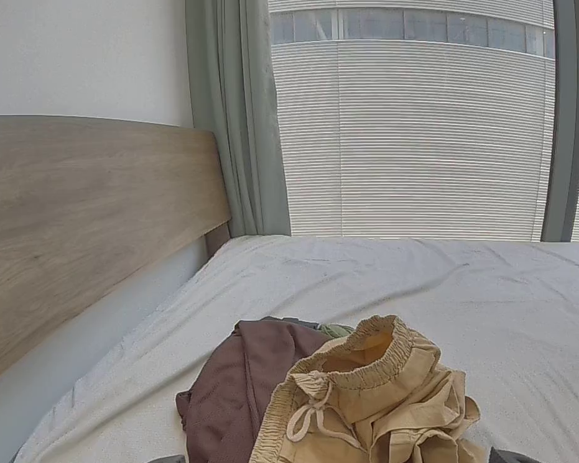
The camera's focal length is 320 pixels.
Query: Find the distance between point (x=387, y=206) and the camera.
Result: Around 1.456 m.
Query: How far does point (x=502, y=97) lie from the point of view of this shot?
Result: Somewhere near 1.282 m.
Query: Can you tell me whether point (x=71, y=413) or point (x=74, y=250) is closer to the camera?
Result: The nearer one is point (x=71, y=413).
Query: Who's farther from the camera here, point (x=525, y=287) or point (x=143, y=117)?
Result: Point (x=143, y=117) sits farther back.
